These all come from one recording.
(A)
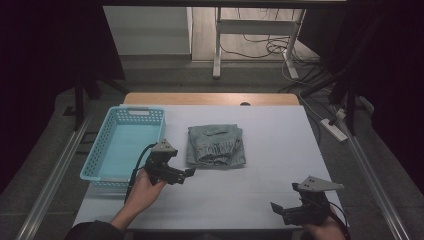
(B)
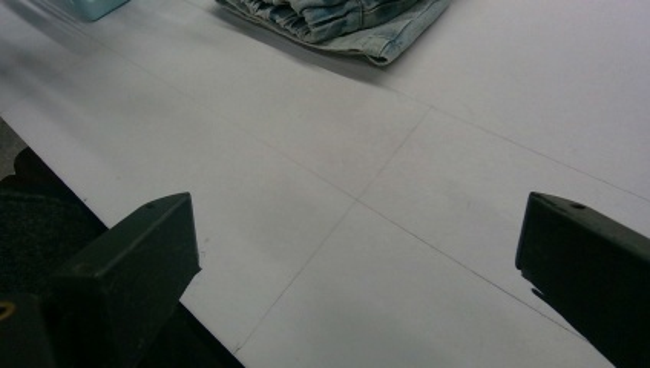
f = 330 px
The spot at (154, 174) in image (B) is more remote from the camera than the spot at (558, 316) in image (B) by 7.5 cm.
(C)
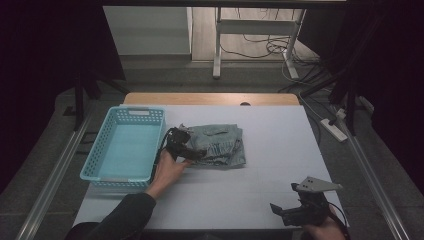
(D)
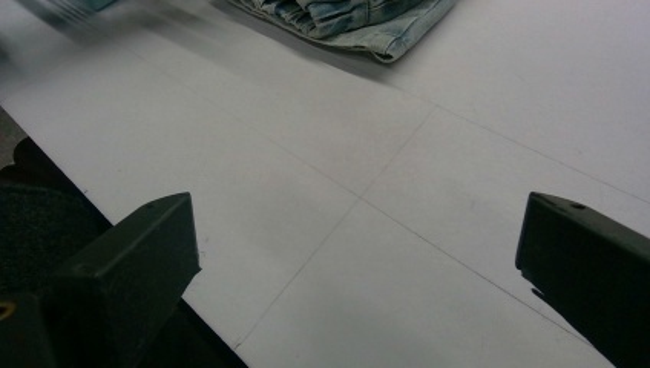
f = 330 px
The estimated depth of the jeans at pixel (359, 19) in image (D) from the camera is 25.3 cm.
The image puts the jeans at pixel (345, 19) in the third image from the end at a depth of 25.2 cm.
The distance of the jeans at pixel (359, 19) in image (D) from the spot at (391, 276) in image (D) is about 19.0 cm.
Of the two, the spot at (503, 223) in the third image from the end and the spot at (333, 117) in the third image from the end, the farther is the spot at (333, 117) in the third image from the end.
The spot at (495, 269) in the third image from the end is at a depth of 17.7 cm.
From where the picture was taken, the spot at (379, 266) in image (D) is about 18.4 cm away.
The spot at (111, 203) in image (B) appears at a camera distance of 22.8 cm.
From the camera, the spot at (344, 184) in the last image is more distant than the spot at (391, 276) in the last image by 3.2 cm.
